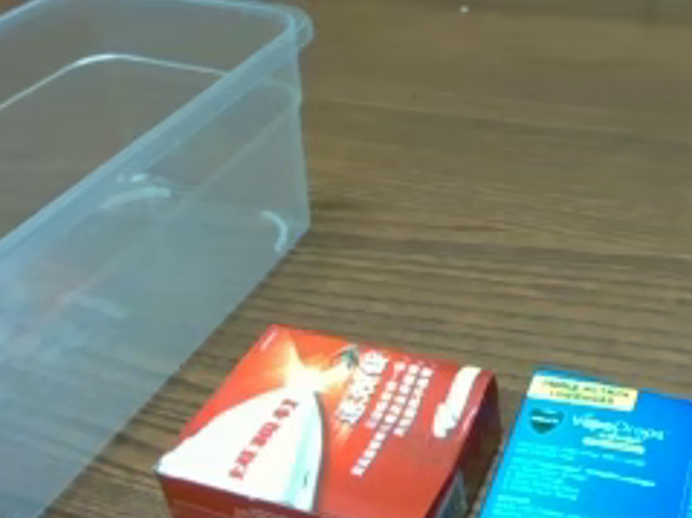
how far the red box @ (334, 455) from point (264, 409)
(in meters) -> 0.032
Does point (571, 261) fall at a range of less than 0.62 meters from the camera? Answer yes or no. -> Yes
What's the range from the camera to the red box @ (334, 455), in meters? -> 0.290
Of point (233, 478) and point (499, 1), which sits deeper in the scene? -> point (499, 1)
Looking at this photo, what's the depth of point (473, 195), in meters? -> 0.448
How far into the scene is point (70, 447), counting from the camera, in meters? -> 0.331
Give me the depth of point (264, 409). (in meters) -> 0.310
